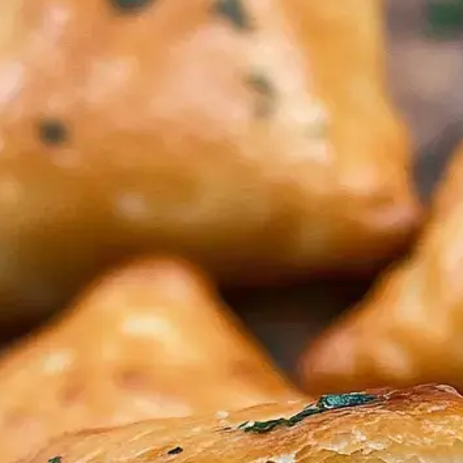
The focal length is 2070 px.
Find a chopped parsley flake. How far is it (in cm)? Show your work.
Pixel: (310, 411)
Edge pixels: (238, 429), (379, 395)
Span in pixels = √((379 - 238)² + (429 - 395)²) = 145 px
Real span ≈ 1.0 cm
Distance = focal length · real span / span in pixels = 2070 · 1.0 / 145 = 14.3 cm
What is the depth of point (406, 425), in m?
0.139
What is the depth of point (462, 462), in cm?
13.9
